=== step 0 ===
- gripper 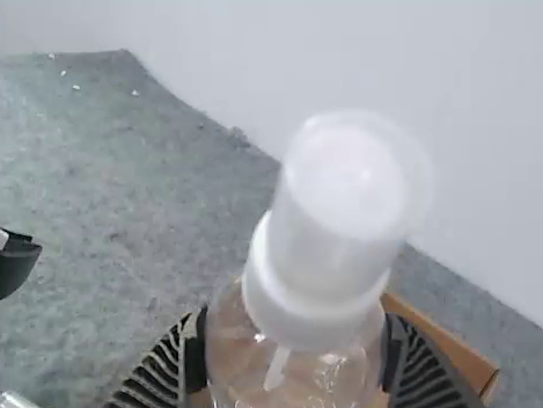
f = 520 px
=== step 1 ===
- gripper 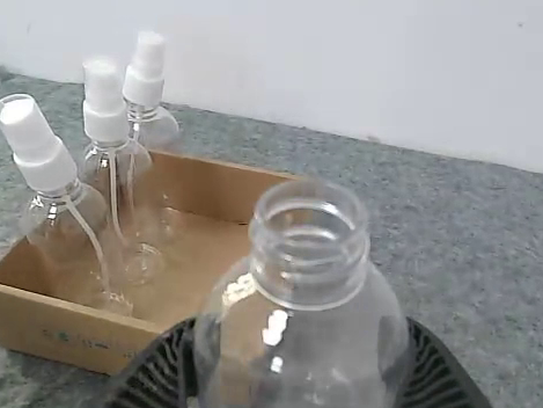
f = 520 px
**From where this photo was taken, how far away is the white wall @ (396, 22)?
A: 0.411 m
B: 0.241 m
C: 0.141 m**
A

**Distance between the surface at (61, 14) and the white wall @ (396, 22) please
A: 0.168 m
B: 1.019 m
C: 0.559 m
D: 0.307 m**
D

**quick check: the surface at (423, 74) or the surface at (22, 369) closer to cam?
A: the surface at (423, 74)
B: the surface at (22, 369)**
B

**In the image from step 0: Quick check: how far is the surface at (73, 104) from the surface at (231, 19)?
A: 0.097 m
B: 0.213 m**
B

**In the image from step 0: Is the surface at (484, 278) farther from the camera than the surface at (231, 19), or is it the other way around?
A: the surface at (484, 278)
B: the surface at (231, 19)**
B

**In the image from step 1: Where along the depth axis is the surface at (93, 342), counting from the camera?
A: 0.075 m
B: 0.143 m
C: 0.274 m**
C

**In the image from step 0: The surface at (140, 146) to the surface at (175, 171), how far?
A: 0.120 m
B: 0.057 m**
B

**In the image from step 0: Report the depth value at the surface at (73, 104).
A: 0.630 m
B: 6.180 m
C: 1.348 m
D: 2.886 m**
A

